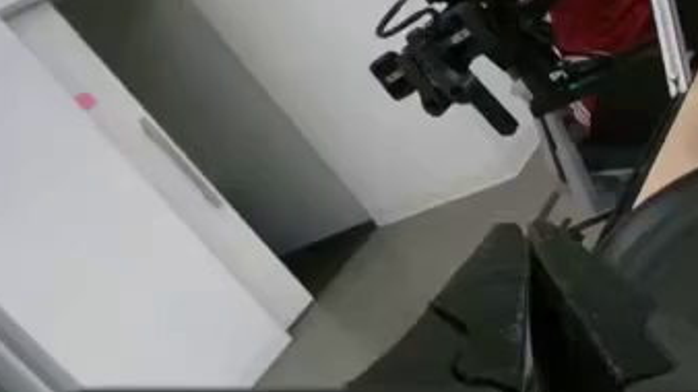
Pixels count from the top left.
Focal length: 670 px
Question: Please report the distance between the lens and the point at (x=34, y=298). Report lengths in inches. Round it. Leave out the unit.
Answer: 104

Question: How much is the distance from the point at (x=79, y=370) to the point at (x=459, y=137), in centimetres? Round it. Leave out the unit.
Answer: 176

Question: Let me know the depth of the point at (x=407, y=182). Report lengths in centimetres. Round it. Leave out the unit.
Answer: 334

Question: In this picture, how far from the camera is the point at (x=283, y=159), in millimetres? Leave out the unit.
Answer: 3633

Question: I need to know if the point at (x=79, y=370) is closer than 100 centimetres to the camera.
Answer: no

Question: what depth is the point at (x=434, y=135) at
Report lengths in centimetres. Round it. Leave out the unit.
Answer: 312

